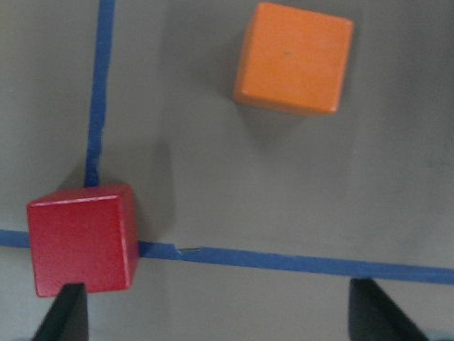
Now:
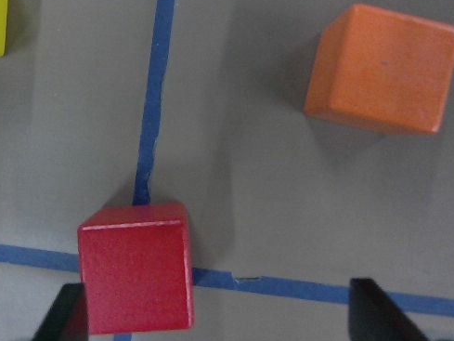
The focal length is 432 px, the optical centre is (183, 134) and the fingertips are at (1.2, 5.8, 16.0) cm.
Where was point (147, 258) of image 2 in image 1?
[88, 229]
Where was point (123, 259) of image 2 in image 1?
[67, 230]
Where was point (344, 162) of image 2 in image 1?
[271, 142]
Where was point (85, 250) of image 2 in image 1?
[34, 224]
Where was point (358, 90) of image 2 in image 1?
[265, 77]
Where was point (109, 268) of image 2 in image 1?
[55, 238]
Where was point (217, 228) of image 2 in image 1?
[160, 205]
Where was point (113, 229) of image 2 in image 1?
[58, 204]
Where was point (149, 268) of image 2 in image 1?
[91, 238]
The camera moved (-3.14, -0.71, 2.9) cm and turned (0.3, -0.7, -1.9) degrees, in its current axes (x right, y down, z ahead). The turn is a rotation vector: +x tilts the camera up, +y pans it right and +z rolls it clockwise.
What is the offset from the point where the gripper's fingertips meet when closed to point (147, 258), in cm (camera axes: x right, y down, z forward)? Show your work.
In image 1: (88, 229)
Lens distortion: small
Without the rotation = (88, 229) rotated by (-0.3, 0.7, 1.9) degrees = (90, 228)
Parallax in x = 90 - 147 = -57 px
Pixels from centre = 90 - 183 = -93 px
Depth = (focal length * move right - pixels from centre * move ahead) / parallax = (432 * (-3.14) - (-93) * 2.9) / (-57) = (-1356.48 - (-269.7)) / (-57) = -1086.78 / (-57) = 19.1 cm
Right of the camera = (x - centre x) * depth / focal length = (147 - 183) * 19.1 / 432 = -1.6 cm
Down from the camera = (y - centre y) * depth / focal length = (258 - 134) * 19.1 / 432 = 5.5 cm
From the fingertips = (right, down, depth) - fingertips = (-1.6, 5.5, 19.1) - (1.2, 5.8, 16.0) = (-2.8, -0.3, 3.1) cm
Between the fingers? no
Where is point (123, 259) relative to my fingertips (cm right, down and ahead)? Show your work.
In image 1: (67, 230)
Lens distortion: small
Without the rotation = (67, 230) rotated by (-0.3, 0.7, 1.9) degrees = (69, 228)
Parallax in x = 69 - 123 = -54 px
Pixels from centre = 69 - 183 = -114 px
Depth = (focal length * move right - pixels from centre * move ahead) / parallax = (432 * (-3.14) - (-114) * 2.9) / (-54) = (-1356.48 - (-330.6)) / (-54) = -1025.88 / (-54) = 19.0 cm
Right of the camera = (x - centre x) * depth / focal length = (123 - 183) * 19.0 / 432 = -2.6 cm
Down from the camera = (y - centre y) * depth / focal length = (259 - 134) * 19.0 / 432 = 5.5 cm
From the fingertips = (right, down, depth) - fingertips = (-2.6, 5.5, 19.0) - (1.2, 5.8, 16.0) = (-3.8, -0.3, 3.0) cm
Between the fingers? no
